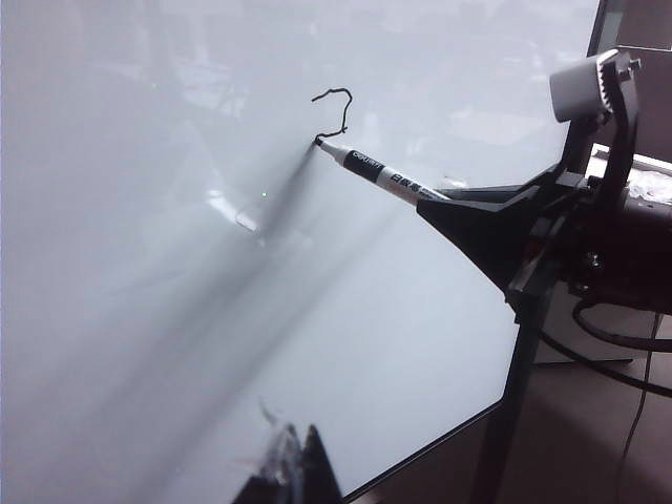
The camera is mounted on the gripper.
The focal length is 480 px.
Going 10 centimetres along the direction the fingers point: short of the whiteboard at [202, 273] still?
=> Yes.
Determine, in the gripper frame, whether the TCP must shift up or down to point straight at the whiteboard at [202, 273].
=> Down.
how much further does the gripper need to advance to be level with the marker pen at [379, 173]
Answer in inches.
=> 9.7 inches.
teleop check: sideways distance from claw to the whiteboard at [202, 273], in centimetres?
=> 9.1 centimetres left.
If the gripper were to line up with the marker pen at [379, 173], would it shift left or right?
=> Right.
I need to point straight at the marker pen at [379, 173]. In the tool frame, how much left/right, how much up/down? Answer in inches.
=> 1.2 inches right; 1.2 inches down.
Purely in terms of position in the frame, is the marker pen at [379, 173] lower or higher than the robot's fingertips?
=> Higher.
